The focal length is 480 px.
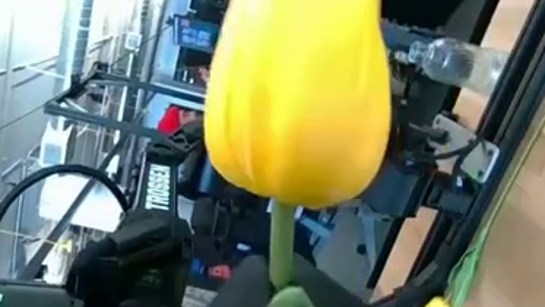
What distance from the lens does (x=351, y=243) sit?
256.5cm

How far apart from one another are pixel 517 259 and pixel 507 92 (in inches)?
8.94

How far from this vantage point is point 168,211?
0.326 m

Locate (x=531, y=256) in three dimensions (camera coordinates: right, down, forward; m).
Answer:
(0.303, 0.122, 0.574)

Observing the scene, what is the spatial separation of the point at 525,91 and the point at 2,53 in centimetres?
406.0

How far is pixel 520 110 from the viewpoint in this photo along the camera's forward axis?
63.9cm

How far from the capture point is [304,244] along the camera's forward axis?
2.460 m

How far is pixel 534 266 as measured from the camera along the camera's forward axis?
0.565m

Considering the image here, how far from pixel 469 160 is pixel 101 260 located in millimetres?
565

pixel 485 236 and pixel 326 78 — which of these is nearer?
pixel 326 78

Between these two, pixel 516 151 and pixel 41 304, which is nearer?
pixel 41 304

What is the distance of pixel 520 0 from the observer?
2.334 ft

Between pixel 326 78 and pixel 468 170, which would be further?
pixel 468 170

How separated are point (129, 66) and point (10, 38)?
133.6cm

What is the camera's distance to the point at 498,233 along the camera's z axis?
63.8cm

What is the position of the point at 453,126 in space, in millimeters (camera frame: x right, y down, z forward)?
(278, -40, 765)

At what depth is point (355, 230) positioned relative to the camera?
8.423 feet

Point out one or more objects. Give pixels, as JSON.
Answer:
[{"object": "yellow bud", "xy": [300, 69]}]
